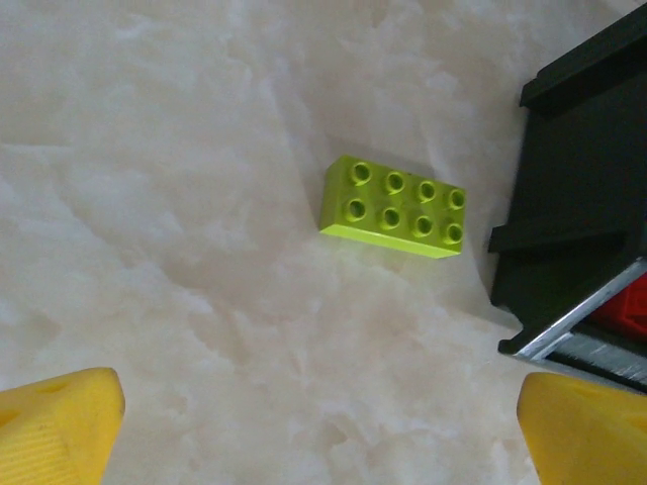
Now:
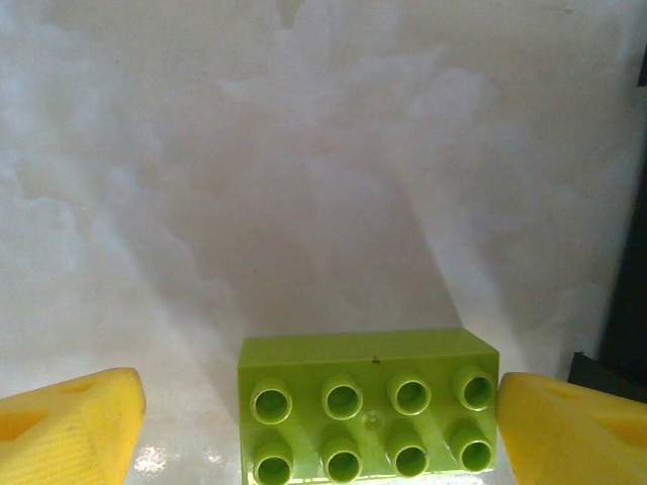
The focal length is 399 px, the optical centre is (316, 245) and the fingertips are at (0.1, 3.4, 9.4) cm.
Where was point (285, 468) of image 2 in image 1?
[361, 211]
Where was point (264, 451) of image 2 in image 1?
[353, 196]
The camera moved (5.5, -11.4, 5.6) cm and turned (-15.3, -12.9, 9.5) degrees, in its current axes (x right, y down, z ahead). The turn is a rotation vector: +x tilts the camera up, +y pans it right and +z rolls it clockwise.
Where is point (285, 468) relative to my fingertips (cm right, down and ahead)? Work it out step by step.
In image 1: (361, 211)
Lens distortion: small
Corrected for the turn = (361, 211) rotated by (15.3, 12.9, -9.5) degrees = (446, 77)
Parallax in y = 77 - 468 = -391 px
Pixels from centre = 77 - 245 = -168 px
Depth = (focal length * move down - pixels from centre * move ahead) / parallax = (399 * (-11.4) - (-168) * 5.6) / (-391) = (-4548.6 - (-940.8)) / (-391) = -3607.8 / (-391) = 9.2 cm
Right of the camera = (x - centre x) * depth / focal length = (285 - 316) * 9.2 / 399 = -0.7 cm
Down from the camera = (y - centre y) * depth / focal length = (468 - 245) * 9.2 / 399 = 5.1 cm
From the fingertips = (right, down, depth) - fingertips = (-0.7, 5.1, 9.2) - (0.1, 3.4, 9.4) = (-0.8, 1.7, -0.2) cm
Would closing now pinch that exact spot? maybe
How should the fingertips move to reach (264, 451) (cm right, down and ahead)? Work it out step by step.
In image 1: (353, 196)
Lens distortion: small
Corrected for the turn = (353, 196) rotated by (15.3, 12.9, -9.5) degrees = (434, 62)
Parallax in y = 62 - 451 = -389 px
Pixels from centre = 62 - 245 = -183 px
Depth = (focal length * move down - pixels from centre * move ahead) / parallax = (399 * (-11.4) - (-183) * 5.6) / (-389) = (-4548.6 - (-1024.8)) / (-389) = -3523.8 / (-389) = 9.1 cm
Right of the camera = (x - centre x) * depth / focal length = (264 - 316) * 9.1 / 399 = -1.2 cm
Down from the camera = (y - centre y) * depth / focal length = (451 - 245) * 9.1 / 399 = 4.7 cm
From the fingertips = (right, down, depth) - fingertips = (-1.2, 4.7, 9.1) - (0.1, 3.4, 9.4) = (-1.3, 1.3, -0.3) cm
Would closing now pinch that exact spot? maybe
